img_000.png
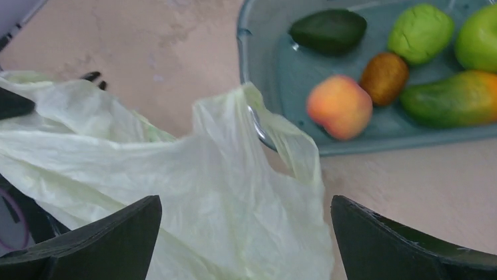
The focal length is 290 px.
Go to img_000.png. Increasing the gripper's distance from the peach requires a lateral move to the left.
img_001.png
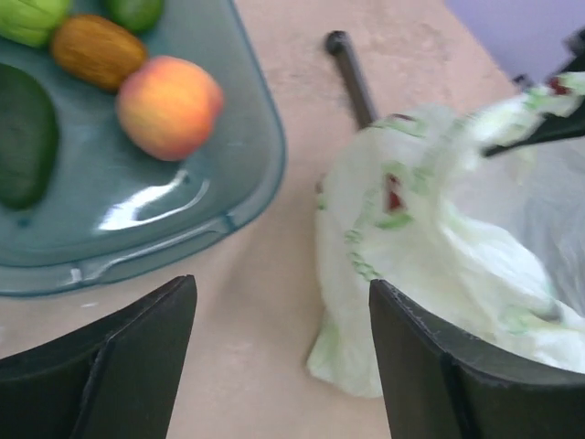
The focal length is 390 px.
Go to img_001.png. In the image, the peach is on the left.
